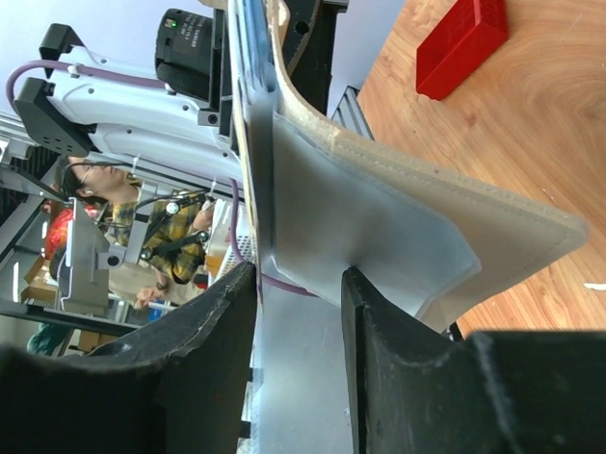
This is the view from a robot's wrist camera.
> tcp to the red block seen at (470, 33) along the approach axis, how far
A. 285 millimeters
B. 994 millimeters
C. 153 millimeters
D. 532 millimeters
A. 285 millimeters
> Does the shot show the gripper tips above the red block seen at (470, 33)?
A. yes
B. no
B. no
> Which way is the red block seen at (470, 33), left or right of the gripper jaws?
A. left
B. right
B. right
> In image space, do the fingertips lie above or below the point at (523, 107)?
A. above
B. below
B. below
